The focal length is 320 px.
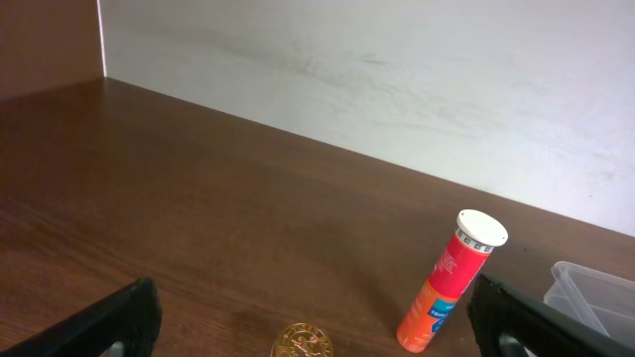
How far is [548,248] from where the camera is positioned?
1.584ft

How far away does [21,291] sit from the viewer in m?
0.249

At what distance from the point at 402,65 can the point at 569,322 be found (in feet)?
1.758

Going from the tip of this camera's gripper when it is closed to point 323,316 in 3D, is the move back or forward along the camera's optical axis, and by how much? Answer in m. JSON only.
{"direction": "forward", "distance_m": 0.195}

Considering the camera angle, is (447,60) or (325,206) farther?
(447,60)

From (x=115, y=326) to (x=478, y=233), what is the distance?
7.95 inches

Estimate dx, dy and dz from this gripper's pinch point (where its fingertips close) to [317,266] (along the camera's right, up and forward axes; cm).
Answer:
(0.0, -6.0, 25.0)

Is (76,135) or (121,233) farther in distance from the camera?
(76,135)

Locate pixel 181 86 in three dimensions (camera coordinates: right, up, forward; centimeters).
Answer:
(-27.7, 18.5, 64.5)

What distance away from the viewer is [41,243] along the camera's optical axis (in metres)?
0.291

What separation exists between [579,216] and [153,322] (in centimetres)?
73.5

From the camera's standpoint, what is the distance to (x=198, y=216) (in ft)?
1.213

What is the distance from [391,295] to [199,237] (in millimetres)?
209

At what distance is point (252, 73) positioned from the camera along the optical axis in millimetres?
603

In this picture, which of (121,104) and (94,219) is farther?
(121,104)

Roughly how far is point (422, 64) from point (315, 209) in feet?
1.018

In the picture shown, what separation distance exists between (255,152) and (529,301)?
19.37 inches

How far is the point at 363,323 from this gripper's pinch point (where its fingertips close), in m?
0.225

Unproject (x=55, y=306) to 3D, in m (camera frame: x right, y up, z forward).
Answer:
(-0.202, -0.098, 0.244)

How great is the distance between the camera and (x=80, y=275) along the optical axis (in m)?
0.272

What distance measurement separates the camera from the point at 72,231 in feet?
1.016

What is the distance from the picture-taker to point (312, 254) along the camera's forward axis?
35.8 cm

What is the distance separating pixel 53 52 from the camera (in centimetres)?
55.7

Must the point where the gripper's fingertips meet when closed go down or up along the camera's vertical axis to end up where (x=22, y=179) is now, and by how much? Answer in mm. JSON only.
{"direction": "up", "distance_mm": 33}

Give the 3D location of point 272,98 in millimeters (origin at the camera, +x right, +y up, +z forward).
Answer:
(-89, 154, 617)

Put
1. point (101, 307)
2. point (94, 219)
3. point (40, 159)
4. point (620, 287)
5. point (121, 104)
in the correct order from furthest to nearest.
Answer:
point (121, 104) → point (40, 159) → point (94, 219) → point (620, 287) → point (101, 307)

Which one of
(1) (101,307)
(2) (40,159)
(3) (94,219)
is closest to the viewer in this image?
(1) (101,307)
